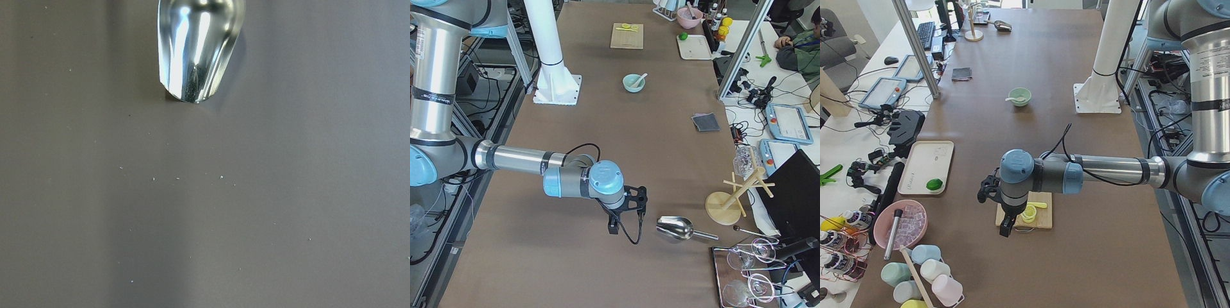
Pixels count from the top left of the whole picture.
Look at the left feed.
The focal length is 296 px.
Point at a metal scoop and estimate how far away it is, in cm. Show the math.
Pixel: (196, 44)
Edge pixels: (158, 51), (232, 51)
Apparent size = 232 - 158 = 74 px
Real size ~ 8.3 cm
Distance from the camera = focal length * real size / apparent size = 296 * 8.3 / 74 = 33.2 cm
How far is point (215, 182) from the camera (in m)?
0.345
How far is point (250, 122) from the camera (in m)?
0.348
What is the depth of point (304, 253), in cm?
33.0
